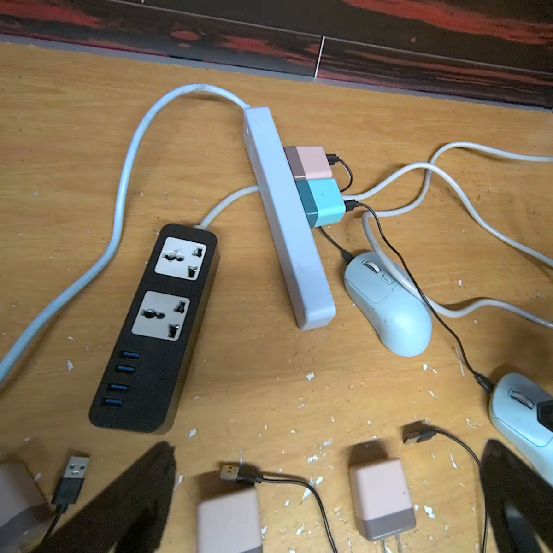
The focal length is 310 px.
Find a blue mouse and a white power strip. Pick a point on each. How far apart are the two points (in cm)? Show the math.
Blue mouse: pixel (397, 314), depth ≈ 28.4 cm
White power strip: pixel (293, 238), depth ≈ 27.6 cm
Gap in the image plane ≈ 11.4 cm
Depth gap = 28.4 - 27.6 = 0.8 cm
Total distance = sqrt(gap in the image plane^2 + depth gap^2) = sqrt(11.4^2 + 0.8^2) = 11.4 cm
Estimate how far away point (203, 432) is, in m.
0.242
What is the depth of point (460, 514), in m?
0.263
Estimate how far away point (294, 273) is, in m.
0.265
